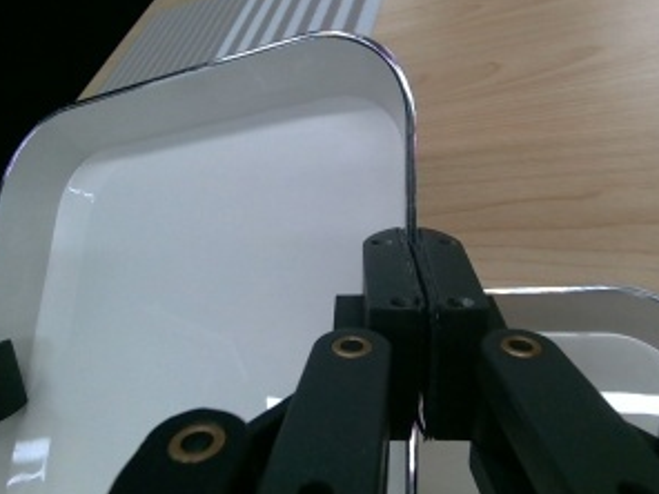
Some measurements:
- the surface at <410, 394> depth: 7.8 cm
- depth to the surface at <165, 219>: 18.2 cm
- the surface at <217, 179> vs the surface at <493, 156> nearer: The surface at <217, 179>
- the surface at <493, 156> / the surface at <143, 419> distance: 18.1 cm
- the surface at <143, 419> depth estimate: 16.2 cm
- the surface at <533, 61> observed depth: 24.8 cm
